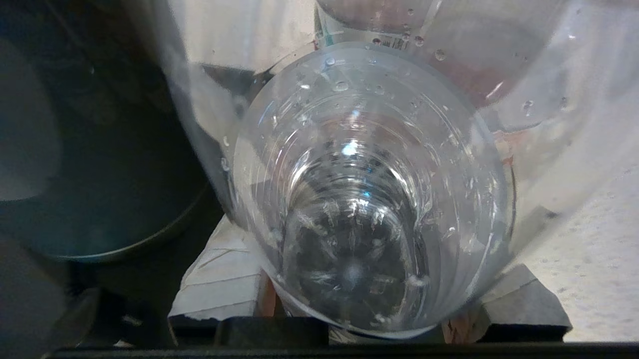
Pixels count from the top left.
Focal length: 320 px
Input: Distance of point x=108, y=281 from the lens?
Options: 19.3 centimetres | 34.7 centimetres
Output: 19.3 centimetres
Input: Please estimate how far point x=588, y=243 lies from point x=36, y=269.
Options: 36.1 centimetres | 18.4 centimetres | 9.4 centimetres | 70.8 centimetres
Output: 36.1 centimetres
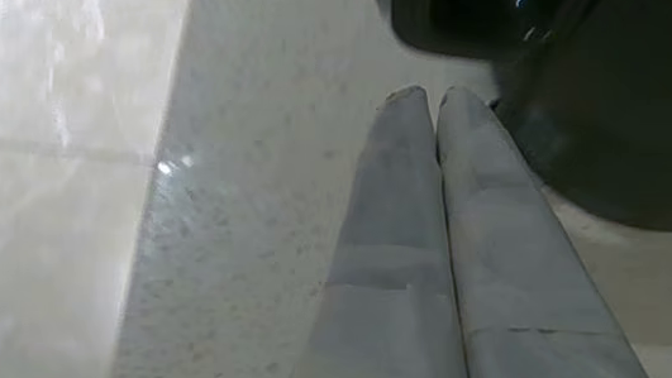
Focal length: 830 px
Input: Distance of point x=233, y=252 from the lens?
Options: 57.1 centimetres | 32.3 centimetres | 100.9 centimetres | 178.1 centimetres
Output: 32.3 centimetres
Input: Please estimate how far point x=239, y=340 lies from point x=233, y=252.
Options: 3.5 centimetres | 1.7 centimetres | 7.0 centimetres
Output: 3.5 centimetres
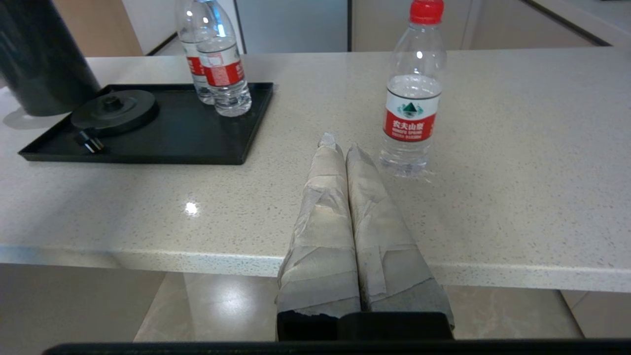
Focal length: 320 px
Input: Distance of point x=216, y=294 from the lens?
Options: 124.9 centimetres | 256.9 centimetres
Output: 124.9 centimetres
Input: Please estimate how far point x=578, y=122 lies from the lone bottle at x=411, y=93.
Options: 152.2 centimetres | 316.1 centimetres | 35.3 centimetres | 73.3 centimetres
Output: 35.3 centimetres
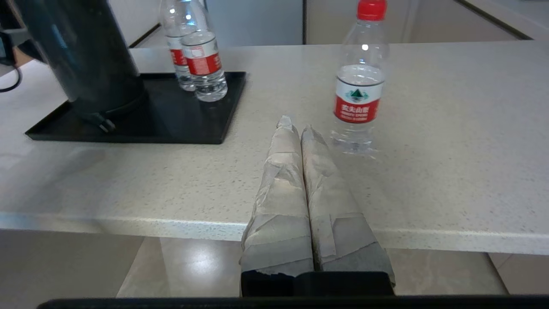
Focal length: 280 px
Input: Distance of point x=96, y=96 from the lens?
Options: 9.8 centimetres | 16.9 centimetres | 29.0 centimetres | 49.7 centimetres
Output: 49.7 centimetres
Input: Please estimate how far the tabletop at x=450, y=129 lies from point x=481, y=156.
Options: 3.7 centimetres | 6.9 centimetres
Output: 6.9 centimetres
